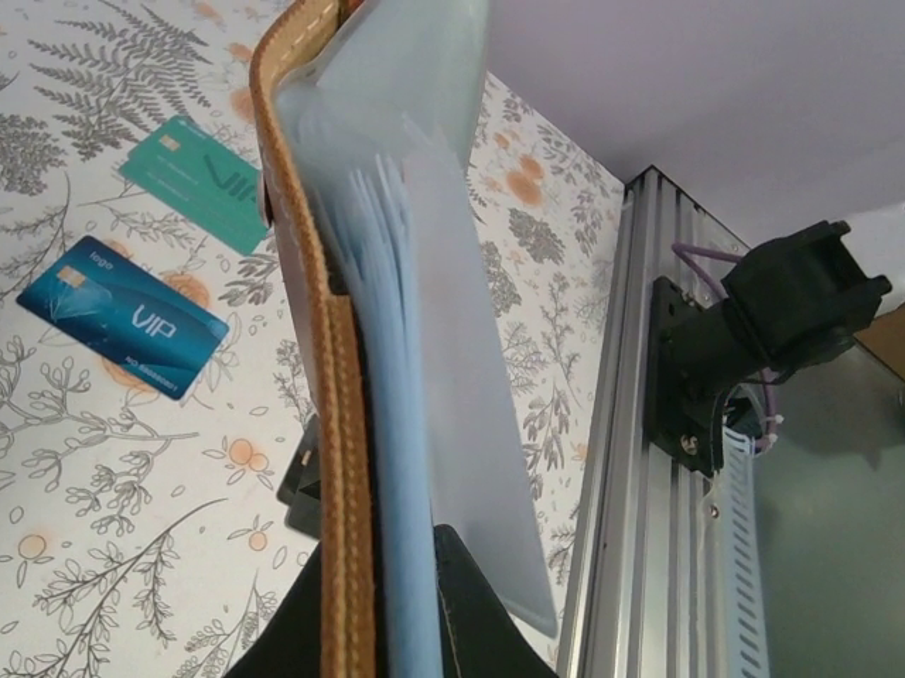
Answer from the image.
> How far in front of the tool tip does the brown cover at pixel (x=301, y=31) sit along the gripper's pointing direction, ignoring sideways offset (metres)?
About 0.039 m
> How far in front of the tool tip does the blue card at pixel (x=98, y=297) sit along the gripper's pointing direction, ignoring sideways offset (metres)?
About 0.200 m
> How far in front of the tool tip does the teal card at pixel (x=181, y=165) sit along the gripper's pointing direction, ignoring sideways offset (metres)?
About 0.297 m
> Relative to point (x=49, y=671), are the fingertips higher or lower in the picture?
Higher
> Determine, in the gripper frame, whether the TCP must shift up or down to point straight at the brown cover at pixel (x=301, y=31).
Up
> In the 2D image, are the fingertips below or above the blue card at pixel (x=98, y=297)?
Below
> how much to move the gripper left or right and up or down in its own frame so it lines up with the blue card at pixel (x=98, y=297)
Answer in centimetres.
Left by 14.1 cm, then down by 3.5 cm
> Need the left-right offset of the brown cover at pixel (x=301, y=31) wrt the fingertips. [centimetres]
Left by 1.5 cm
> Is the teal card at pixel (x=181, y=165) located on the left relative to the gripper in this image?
Yes
